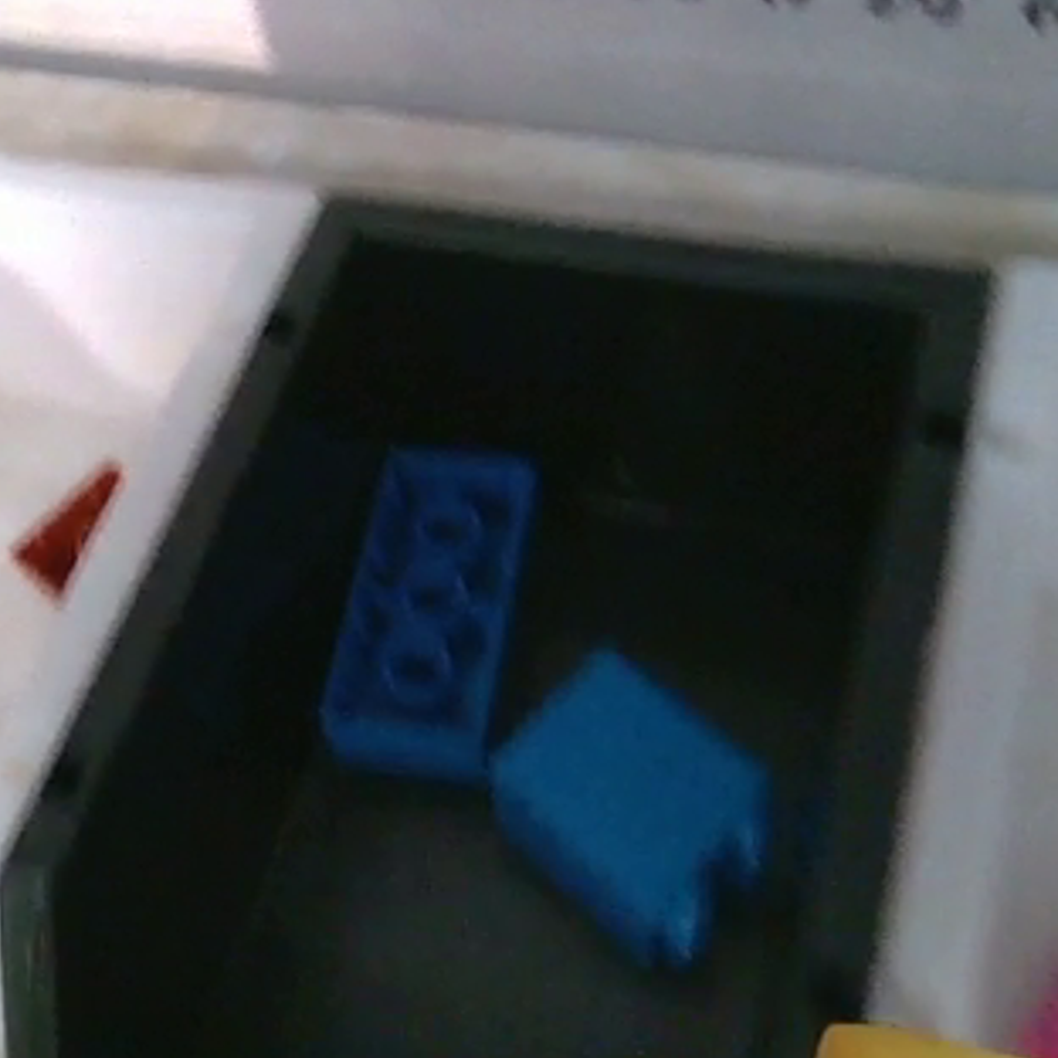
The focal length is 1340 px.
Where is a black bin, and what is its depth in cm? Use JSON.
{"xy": [320, 1035], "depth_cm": 25.0}
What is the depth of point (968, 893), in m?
0.168
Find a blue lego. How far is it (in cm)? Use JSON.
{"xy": [408, 696], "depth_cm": 25.7}
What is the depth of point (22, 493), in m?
0.333
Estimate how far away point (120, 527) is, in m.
0.224
